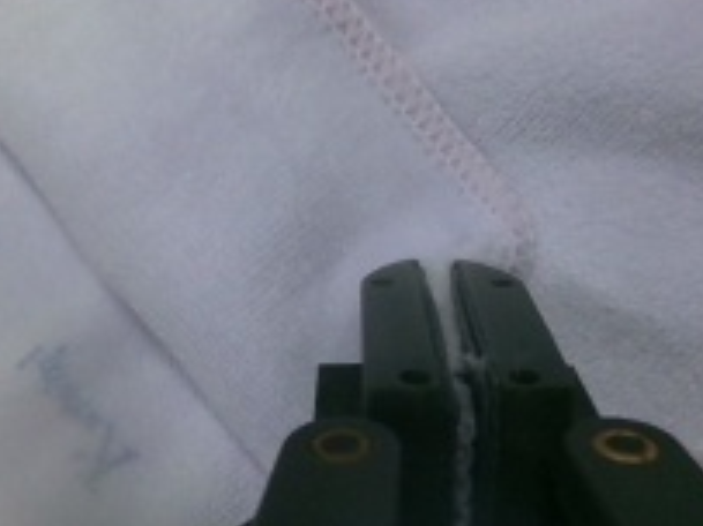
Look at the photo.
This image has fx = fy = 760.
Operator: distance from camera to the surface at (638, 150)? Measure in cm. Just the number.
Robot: 11.6
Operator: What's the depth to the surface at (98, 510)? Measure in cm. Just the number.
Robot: 11.8
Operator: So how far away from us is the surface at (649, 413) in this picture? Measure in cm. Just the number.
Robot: 9.7
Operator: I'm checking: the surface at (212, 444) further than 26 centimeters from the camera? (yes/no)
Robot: no
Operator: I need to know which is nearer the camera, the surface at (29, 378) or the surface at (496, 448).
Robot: surface at (496, 448)
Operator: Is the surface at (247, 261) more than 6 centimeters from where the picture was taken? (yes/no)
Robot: yes
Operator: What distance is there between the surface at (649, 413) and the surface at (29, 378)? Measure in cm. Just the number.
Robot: 10.6
